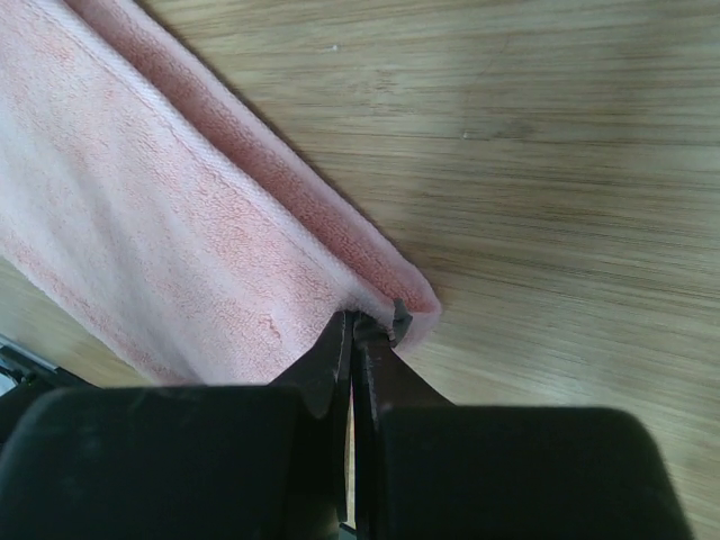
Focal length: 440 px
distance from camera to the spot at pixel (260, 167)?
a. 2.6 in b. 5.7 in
b
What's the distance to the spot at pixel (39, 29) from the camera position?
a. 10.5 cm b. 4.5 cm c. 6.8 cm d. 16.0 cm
d
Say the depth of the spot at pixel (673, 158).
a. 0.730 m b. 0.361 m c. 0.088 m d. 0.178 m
c
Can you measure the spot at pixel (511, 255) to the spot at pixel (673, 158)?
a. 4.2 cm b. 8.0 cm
a
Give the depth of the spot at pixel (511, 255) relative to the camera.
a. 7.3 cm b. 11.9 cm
b
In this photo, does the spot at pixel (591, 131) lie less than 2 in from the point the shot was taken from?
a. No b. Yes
a
